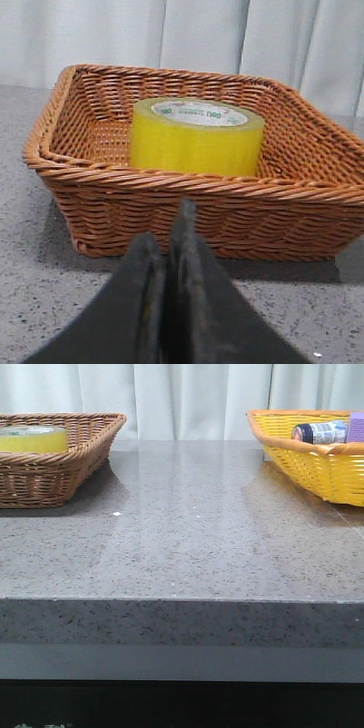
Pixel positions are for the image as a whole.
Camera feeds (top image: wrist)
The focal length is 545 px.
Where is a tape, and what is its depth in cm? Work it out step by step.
Location: (197, 136)
Opposite edges: (130, 131), (261, 141)
Size in pixels = √((261 − 130)² + (141 − 131)²) = 131 px
Physical size ≈ 10.6 cm
Depth = focal length × physical size ÷ size in pixels = 545 × 10.6 ÷ 131 = 44.1 cm
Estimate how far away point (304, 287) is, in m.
0.327
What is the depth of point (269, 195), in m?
0.297
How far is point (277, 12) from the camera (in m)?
0.757
